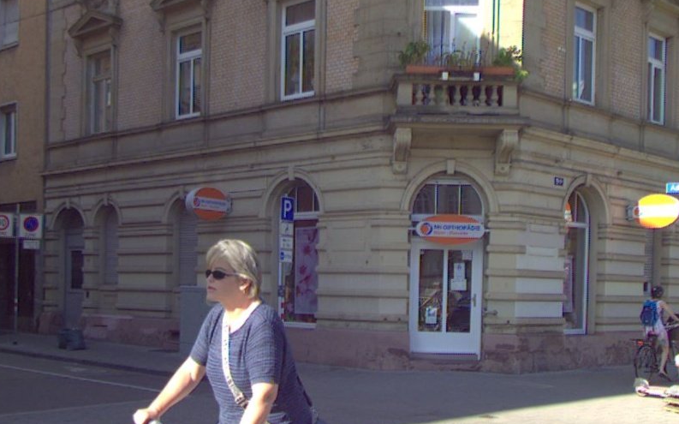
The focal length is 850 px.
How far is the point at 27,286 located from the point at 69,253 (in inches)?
104

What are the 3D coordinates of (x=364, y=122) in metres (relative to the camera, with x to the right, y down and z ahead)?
(0.47, -1.63, 16.53)

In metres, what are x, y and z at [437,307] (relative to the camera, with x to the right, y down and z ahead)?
(2.25, 2.11, 19.45)

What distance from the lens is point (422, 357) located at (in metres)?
16.2

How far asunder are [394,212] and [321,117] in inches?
102

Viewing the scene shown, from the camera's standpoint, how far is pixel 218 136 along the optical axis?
19.4 m

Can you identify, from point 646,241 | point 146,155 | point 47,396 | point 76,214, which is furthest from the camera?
point 76,214

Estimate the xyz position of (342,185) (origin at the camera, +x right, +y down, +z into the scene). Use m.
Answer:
(0.04, -0.49, 16.96)

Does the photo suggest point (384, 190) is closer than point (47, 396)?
No

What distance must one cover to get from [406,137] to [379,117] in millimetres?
1087

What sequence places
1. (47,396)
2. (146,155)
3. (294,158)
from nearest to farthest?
(47,396) < (294,158) < (146,155)

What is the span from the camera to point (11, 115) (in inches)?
1000

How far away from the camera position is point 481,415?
10.8 metres

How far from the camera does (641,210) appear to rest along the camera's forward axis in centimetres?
1871

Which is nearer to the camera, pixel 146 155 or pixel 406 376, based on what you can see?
pixel 406 376

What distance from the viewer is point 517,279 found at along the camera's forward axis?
16287mm

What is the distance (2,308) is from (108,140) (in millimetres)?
7262

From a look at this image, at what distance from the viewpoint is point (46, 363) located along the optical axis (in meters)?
17.2

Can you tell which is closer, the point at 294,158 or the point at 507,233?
the point at 507,233

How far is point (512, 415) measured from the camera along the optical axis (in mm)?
10946

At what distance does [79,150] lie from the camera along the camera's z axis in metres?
22.9

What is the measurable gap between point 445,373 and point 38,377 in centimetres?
721

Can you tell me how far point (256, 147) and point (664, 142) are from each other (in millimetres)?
9342
